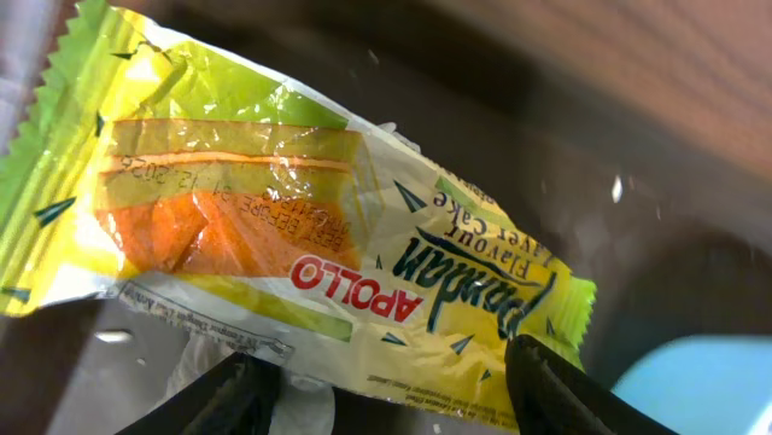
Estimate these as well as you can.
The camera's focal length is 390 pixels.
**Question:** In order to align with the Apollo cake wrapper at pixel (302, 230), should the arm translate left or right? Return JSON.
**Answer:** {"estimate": "left"}

